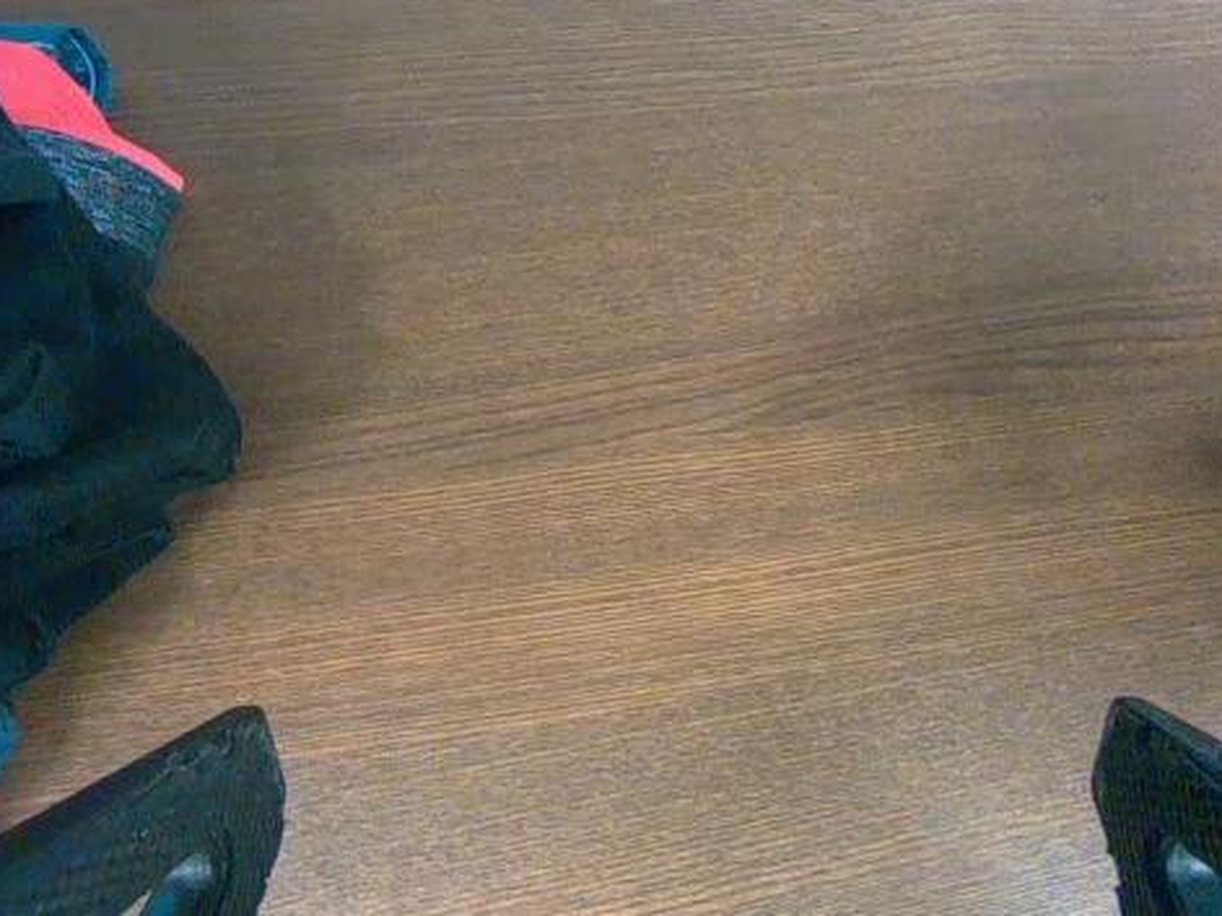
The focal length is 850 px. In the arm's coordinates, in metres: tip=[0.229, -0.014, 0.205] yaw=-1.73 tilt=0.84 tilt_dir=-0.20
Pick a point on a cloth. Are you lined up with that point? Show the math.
Cloth: pixel (50, 419)
Spot straight below the gripper: (661, 777)
Gap right in the image ≈ -0.174 m
Gap up in the image ≈ 0.089 m
Image right, in the arm's axes = (cos(yaw), sin(yaw)) = (cos(-1.73), sin(-1.73)) = (-0.159, -0.987)
Image up, in the arm's axes = (-sin(yaw), cos(yaw)) = (0.987, -0.159)
Move = gap right × image right + gap up × image up = -0.174 × (-0.159, -0.987) + 0.089 × (0.987, -0.159) = (0.116, 0.158) m
Target = tip + move = (0.229, -0.014) + (0.116, 0.158) = (0.345, 0.144) m
Distance to move = √(0.116² + 0.158²) = 0.196 m
Lined up (within 0.02 m)? 0.196 ≥ 0.02, so no
